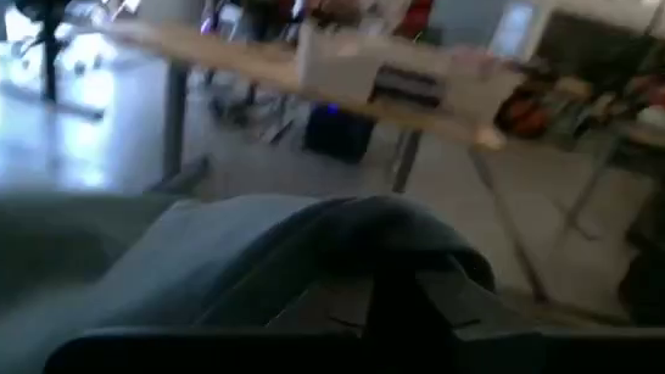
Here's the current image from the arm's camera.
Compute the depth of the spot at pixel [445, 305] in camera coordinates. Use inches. That's 2.6 in.
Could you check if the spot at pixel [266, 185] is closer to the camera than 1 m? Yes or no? no
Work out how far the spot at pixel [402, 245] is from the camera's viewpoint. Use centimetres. That's 9.2 cm.
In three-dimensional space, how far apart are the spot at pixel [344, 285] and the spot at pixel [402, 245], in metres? approx 0.025 m
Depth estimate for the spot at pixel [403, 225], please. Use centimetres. It's about 9.7 cm away.
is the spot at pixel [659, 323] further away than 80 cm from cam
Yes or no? yes
